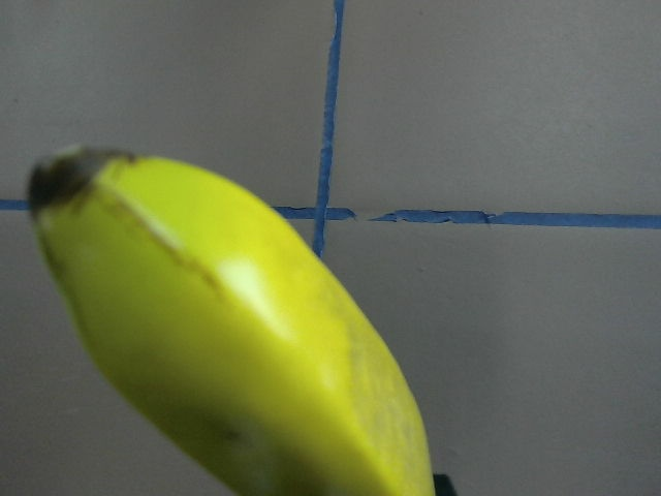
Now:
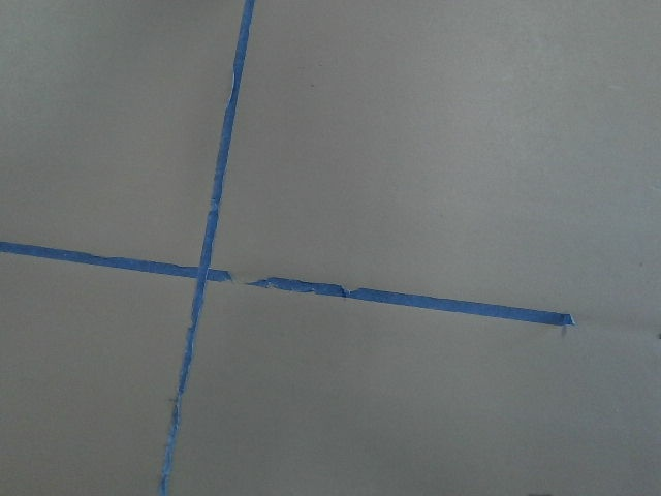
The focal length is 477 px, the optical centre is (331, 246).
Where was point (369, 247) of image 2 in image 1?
[509, 168]
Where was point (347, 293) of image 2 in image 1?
[491, 219]
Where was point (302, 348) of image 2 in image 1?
[445, 284]
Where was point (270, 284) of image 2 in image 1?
[398, 218]
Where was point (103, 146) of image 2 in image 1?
[202, 97]
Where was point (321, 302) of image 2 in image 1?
[462, 231]
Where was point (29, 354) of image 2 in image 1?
hidden
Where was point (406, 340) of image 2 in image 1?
[570, 264]
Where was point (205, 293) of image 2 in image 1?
[325, 234]
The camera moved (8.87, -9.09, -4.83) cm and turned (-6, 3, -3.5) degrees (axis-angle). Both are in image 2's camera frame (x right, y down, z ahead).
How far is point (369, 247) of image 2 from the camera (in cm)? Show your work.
Same point in image 1: (509, 168)
Lens distortion: small
Corrected for the turn = (509, 168) rotated by (6, -3, 3.5) degrees = (490, 128)
Shift in x = 490 − 369 = 121 px
Pixels from centre = 490 − 331 = 159 px
Depth = (focal length × move right − pixels from centre × move ahead) / shift = (477 × 8.87 − 159 × (-4.83)) / 121 = (4230.99 − (-767.97)) / 121 = 4998.96 / 121 = 41.3 cm
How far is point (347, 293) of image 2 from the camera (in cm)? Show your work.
Same point in image 1: (491, 219)
Lens distortion: small
Corrected for the turn = (491, 219) rotated by (6, -3, 3.5) degrees = (468, 178)
Shift in x = 468 − 347 = 121 px
Pixels from centre = 468 − 331 = 137 px
Depth = (focal length × move right − pixels from centre × move ahead) / shift = (477 × 8.87 − 137 × (-4.83)) / 121 = (4230.99 − (-661.71)) / 121 = 4892.7 / 121 = 40.4 cm
